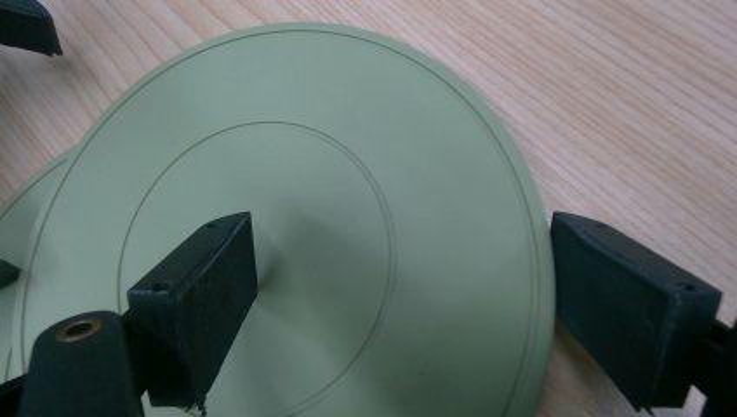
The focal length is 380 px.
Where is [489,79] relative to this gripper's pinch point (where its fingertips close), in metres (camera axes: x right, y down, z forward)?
(0.030, -0.050, 0.008)

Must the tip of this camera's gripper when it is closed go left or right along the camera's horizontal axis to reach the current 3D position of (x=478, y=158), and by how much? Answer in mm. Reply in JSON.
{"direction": "right", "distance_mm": 19}

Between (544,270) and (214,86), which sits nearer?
(544,270)

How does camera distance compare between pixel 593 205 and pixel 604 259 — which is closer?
pixel 604 259

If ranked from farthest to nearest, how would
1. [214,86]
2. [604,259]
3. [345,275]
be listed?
[214,86], [345,275], [604,259]

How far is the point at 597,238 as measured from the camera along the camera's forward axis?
7.5cm

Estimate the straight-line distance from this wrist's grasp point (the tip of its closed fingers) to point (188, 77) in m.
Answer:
0.080

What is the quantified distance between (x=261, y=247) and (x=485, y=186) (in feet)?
0.191

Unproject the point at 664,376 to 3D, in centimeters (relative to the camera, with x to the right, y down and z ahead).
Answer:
(4.9, 2.7, 6.1)

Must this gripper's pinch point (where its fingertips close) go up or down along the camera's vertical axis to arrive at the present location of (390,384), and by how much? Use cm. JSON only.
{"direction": "down", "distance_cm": 3.1}

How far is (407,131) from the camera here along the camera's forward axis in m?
0.109

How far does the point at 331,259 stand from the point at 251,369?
0.106ft

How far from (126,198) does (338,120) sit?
6.4 cm

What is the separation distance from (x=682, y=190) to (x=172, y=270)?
0.125 metres

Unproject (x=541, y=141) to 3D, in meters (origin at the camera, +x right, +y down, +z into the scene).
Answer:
(0.052, -0.020, 0.112)

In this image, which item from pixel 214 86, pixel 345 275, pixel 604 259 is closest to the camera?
pixel 604 259

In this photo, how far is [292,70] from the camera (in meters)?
0.107

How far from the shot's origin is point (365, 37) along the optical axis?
10.6cm

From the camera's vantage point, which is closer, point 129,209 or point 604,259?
point 604,259

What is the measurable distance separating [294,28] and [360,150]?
4.5 cm

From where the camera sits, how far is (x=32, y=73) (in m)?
0.170

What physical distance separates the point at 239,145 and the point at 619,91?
0.112m

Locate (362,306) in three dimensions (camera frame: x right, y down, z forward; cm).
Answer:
(-0.1, 2.3, 8.9)

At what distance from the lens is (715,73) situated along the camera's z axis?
0.106 m

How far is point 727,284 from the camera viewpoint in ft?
0.306

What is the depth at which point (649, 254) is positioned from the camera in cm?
6.9

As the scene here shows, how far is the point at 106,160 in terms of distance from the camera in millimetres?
112
